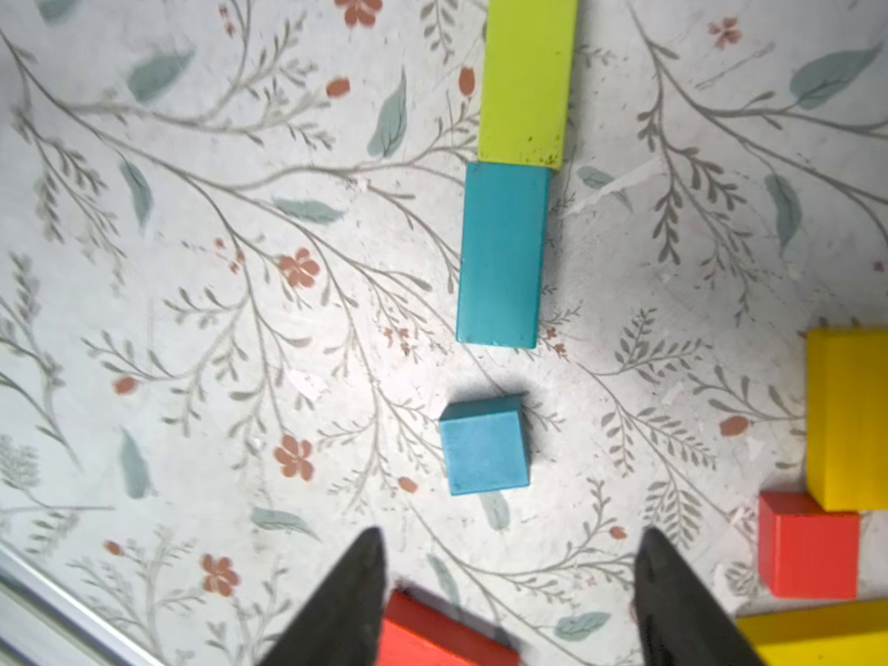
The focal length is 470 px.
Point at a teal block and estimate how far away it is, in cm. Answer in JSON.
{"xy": [504, 189], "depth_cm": 16.2}
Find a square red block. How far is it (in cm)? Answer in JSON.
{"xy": [806, 537], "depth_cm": 16.7}
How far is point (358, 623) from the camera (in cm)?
7.9
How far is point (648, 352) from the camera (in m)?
0.18
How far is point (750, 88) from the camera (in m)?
0.17
